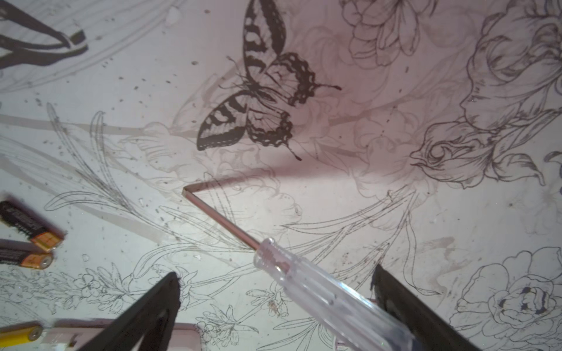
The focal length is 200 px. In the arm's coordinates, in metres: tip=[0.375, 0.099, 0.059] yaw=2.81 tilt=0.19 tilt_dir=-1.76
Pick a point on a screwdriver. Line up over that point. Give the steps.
Screwdriver: at (385, 333)
Where the gripper would land: (275, 225)
Error right in the picture ≈ 0.042 m
Error up in the picture ≈ 0.001 m
Picture right, in the arm's axes = (cos(yaw), sin(yaw)) = (cos(2.81), sin(2.81)) = (-0.946, 0.326)
Picture up, in the arm's axes = (-sin(yaw), cos(yaw)) = (-0.326, -0.946)
Move = error right · picture right + error up · picture up = 0.042 · (-0.946, 0.326) + 0.001 · (-0.326, -0.946) = (-0.040, 0.013) m
Target = tip + move = (0.375, 0.099) + (-0.040, 0.013) = (0.335, 0.112) m
Length of the move = √((-0.040)² + 0.013²) = 0.042 m
Lined up to begin with (within 0.02 m)? 0.042 ≥ 0.02, so no
